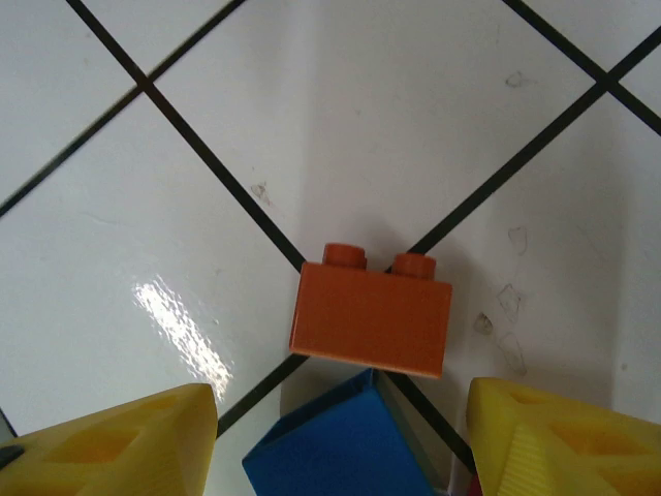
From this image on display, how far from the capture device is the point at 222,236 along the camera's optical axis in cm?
12.3

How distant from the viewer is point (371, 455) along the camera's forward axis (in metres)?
0.08

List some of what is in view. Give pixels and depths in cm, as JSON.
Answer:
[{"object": "blue brick", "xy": [331, 445], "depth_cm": 8.1}, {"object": "orange brick", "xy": [373, 315], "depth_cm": 8.4}]

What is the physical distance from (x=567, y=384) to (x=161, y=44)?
0.16m

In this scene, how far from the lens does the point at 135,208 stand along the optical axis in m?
0.13

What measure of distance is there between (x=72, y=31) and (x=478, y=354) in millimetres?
168

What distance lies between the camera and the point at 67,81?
5.39 inches

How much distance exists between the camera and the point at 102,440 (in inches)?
2.80

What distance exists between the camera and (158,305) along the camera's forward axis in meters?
0.12

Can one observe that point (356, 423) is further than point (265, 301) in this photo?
No

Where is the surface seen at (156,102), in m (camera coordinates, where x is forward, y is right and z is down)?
(0.132, -0.056, -0.049)

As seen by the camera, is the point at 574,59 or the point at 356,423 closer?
the point at 356,423

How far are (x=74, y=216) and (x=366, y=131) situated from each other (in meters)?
0.10

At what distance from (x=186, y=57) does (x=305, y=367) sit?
4.16 inches

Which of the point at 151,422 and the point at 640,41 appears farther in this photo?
the point at 640,41

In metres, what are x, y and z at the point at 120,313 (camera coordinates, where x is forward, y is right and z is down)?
(0.123, -0.064, 0.019)

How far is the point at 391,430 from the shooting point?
0.264 ft

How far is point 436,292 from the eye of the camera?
0.08 meters
